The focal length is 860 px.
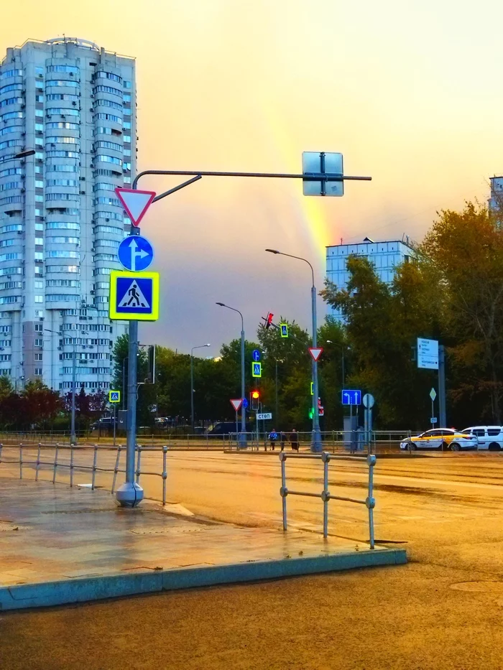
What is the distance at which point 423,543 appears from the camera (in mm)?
10820

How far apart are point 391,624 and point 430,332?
203 feet

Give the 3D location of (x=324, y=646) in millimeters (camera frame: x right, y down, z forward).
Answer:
(495, 2115, 5867)

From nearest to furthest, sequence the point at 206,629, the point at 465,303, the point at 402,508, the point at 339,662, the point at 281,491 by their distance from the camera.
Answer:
the point at 339,662 → the point at 206,629 → the point at 281,491 → the point at 402,508 → the point at 465,303

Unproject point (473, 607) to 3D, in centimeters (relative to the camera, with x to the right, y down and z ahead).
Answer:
(182, 223, 708)

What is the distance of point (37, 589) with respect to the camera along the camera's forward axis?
24.3 feet

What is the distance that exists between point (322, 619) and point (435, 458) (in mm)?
32714

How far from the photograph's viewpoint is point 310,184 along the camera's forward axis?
19000 mm

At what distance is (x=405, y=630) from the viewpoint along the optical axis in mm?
6309

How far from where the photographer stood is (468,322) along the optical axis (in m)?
61.0

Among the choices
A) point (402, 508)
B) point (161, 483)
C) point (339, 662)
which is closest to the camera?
point (339, 662)

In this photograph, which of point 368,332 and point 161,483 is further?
point 368,332

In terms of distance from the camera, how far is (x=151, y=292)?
1539 centimetres

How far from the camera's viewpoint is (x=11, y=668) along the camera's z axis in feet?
17.9

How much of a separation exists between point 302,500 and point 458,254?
155ft

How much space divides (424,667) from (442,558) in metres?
4.53

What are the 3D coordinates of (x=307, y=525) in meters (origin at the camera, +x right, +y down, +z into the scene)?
(0.81, 2.76, 12.55)

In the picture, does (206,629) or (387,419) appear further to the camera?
(387,419)

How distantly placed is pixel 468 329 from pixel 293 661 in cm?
5802

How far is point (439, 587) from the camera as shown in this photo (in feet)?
26.1

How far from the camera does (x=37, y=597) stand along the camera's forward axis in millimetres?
7363

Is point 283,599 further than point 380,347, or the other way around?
point 380,347

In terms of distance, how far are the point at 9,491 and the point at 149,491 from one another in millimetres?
3188
